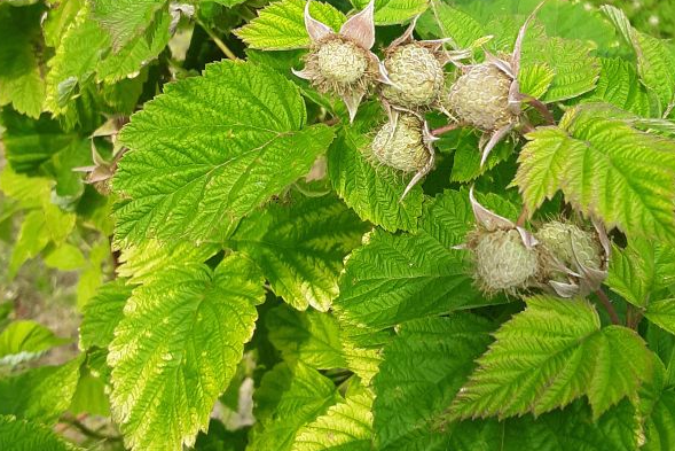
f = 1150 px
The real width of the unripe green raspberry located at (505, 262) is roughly 1.4 cm.
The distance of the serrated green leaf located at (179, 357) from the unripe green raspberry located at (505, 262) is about 7.6 cm.
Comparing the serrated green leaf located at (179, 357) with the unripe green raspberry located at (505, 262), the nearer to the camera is the unripe green raspberry.
